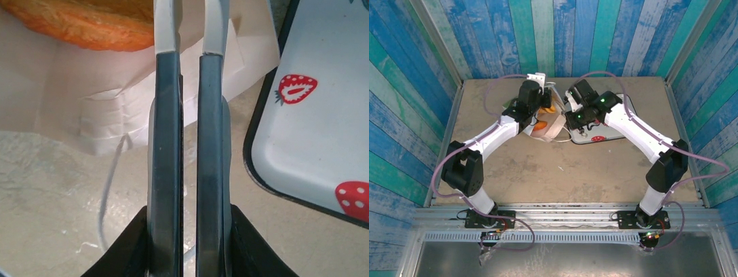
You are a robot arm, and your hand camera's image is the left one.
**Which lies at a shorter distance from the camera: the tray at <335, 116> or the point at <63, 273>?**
the tray at <335, 116>

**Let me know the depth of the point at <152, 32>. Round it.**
22 centimeters

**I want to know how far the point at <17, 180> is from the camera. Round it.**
34 centimeters

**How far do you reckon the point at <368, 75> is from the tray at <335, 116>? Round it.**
5 centimeters

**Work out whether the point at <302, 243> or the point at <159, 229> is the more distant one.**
the point at <302, 243>

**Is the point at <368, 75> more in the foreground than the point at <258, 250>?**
no

